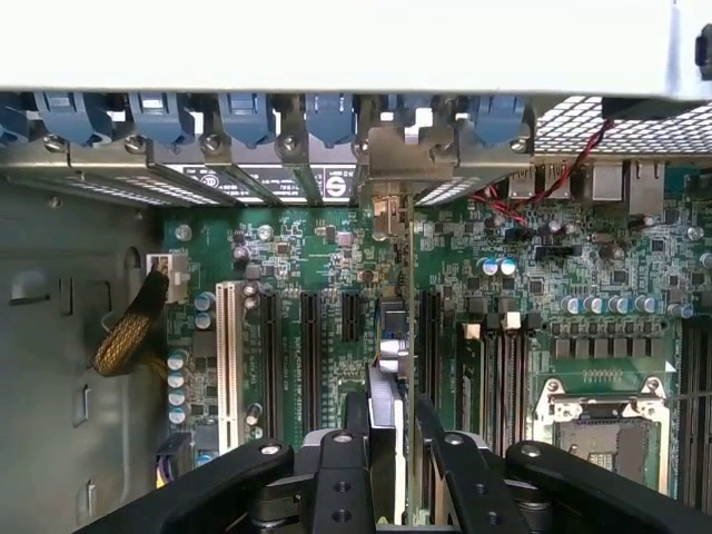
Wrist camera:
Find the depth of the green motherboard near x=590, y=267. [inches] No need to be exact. 9 in
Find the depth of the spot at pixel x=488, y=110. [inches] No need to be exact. 4 in
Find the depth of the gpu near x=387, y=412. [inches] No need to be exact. 5 in
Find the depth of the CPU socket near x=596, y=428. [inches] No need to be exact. 9 in
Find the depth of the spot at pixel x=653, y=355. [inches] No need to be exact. 9 in
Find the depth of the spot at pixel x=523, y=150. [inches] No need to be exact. 5 in
